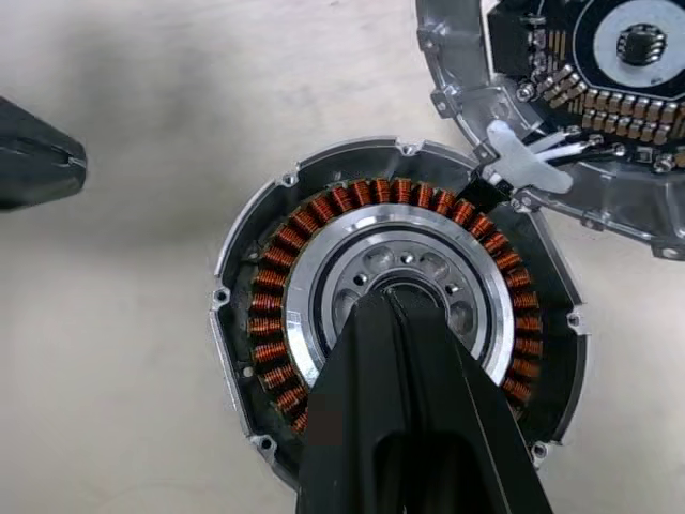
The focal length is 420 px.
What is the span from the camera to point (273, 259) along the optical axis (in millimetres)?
109

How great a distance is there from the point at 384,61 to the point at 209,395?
0.434 ft

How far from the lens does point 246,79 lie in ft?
0.485

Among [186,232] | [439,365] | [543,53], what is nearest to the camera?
[439,365]

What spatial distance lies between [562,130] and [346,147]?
0.174 feet

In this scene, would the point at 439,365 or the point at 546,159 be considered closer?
the point at 439,365

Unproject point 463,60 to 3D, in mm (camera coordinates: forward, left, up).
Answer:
(101, -30, 47)

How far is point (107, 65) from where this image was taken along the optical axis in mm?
140

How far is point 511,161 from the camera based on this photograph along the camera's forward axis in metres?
0.110

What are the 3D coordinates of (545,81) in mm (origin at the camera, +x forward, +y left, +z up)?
(95, -46, 40)

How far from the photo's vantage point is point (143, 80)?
0.141 metres

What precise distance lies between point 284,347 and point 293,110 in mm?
86

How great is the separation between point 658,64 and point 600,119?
15mm

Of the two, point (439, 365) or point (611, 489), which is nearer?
point (439, 365)

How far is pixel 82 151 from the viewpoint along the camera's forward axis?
8.6 centimetres

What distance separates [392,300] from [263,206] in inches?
1.67

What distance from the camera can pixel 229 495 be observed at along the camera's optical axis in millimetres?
108

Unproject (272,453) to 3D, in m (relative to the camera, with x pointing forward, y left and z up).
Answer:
(0.092, 0.015, -0.043)

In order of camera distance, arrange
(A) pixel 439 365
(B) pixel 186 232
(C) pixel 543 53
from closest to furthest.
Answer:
(A) pixel 439 365
(C) pixel 543 53
(B) pixel 186 232

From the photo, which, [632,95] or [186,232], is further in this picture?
[186,232]

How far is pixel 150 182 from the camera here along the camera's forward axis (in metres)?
0.130

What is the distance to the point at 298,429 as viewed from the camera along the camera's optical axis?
0.098 m
